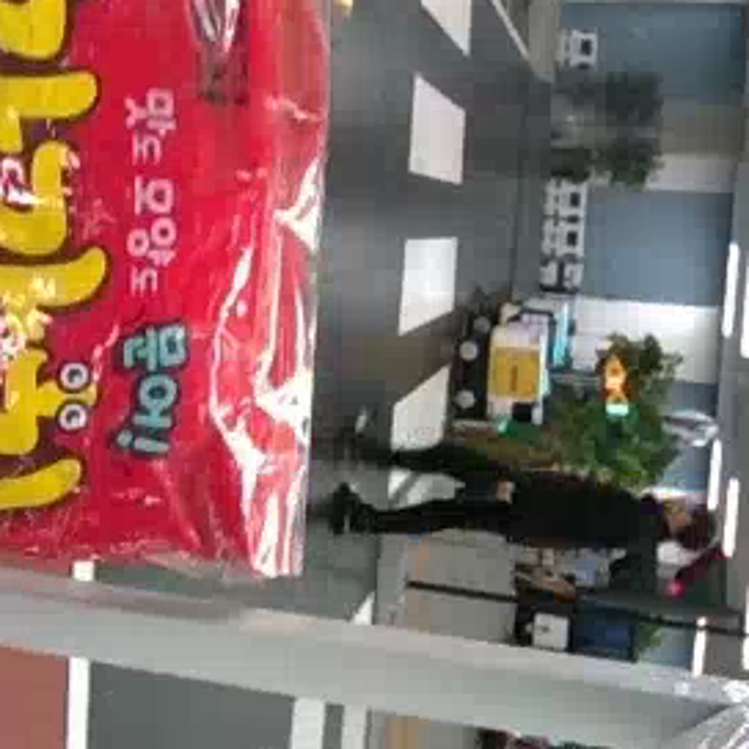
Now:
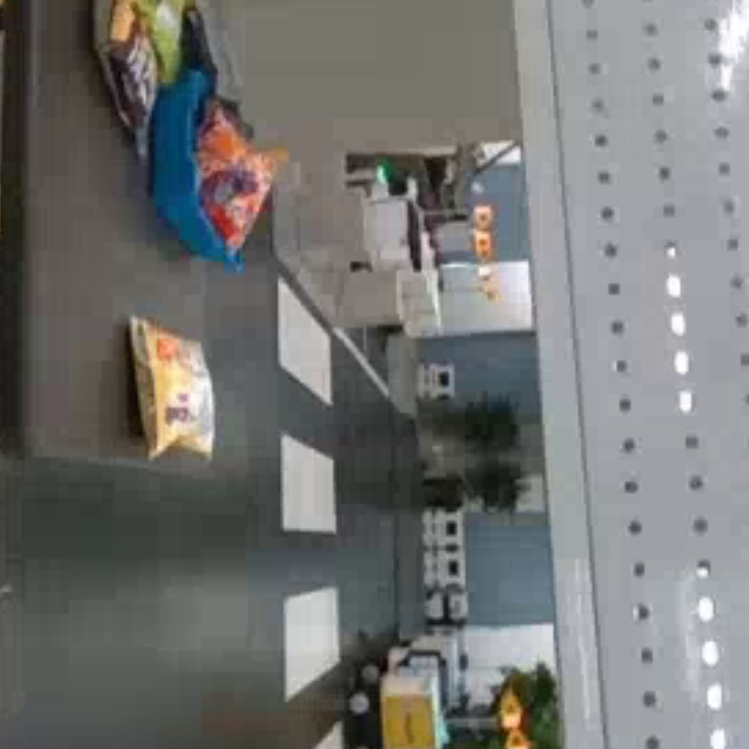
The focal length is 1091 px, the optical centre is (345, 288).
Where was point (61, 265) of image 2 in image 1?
out of view
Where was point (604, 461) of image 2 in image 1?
out of view
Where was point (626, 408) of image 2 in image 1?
out of view
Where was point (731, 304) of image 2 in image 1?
out of view
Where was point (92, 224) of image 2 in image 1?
out of view
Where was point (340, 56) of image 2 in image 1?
out of view
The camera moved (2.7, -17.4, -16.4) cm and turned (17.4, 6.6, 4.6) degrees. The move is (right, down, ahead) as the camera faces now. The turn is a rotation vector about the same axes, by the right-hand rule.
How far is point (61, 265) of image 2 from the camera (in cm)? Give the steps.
Match in image 1: out of view, so can't triangulate
Depth ≈ 130.3 cm
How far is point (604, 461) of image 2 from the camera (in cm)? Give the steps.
Match in image 1: out of view, so can't triangulate
Depth ≈ 42.6 cm
